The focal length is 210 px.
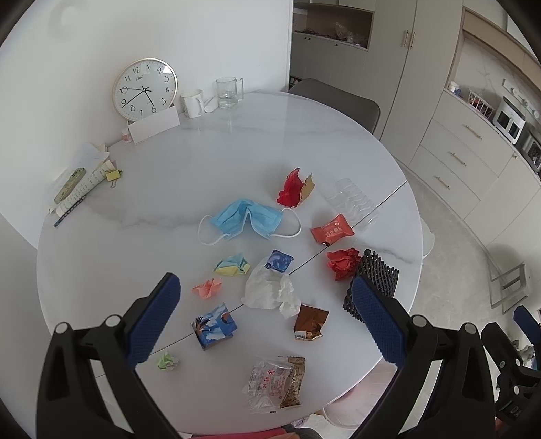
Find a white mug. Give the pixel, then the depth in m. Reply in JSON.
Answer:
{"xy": [191, 103], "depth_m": 0.671}

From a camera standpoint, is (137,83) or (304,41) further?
(304,41)

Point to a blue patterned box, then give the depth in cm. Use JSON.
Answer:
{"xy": [214, 327], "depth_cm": 29.0}

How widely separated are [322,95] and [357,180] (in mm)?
543

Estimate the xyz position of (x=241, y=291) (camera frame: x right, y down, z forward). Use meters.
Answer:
(-0.051, 0.129, 0.361)

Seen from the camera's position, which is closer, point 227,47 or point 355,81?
point 227,47

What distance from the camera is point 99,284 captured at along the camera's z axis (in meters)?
0.338

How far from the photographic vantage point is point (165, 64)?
1.773 feet

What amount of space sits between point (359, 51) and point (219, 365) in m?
2.378

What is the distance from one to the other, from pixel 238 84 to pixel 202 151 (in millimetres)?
382

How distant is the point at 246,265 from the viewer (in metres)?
0.382

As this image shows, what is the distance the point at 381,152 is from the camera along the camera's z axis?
634mm

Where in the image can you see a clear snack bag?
(274,381)

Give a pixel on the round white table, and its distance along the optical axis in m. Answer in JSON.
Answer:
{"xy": [234, 150], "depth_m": 0.596}

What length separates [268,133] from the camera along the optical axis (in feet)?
2.152

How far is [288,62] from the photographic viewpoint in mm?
893

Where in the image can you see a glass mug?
[228,91]

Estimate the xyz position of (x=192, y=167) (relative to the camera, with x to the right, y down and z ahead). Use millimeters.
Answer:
(-217, -147, 551)

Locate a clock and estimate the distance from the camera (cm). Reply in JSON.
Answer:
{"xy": [144, 88], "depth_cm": 56.4}

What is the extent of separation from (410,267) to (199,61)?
3.205 ft

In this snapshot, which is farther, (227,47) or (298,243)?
(227,47)

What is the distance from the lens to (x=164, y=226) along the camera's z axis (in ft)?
1.421

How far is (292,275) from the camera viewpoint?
0.383 meters
